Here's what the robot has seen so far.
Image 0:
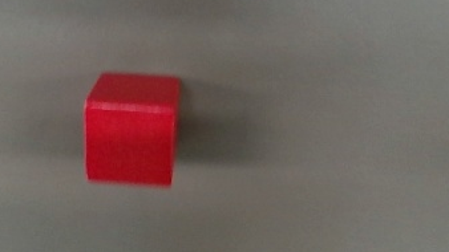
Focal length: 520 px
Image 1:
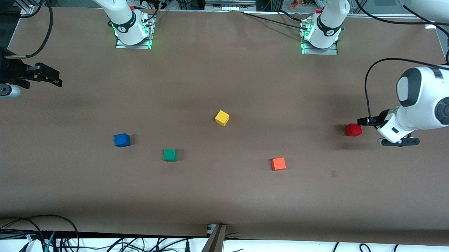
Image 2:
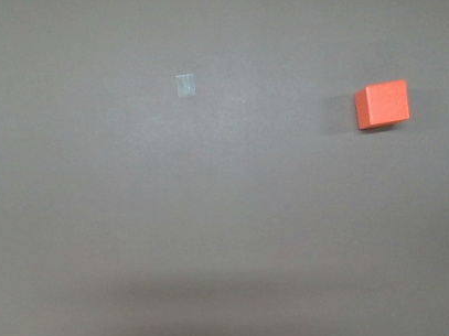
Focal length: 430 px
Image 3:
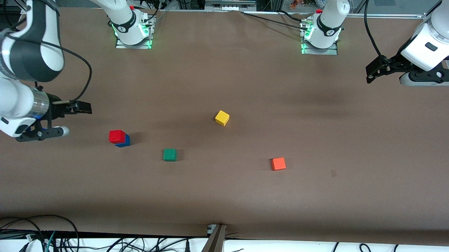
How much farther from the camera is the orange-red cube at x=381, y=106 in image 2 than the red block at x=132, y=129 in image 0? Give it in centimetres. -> 26.1 centimetres
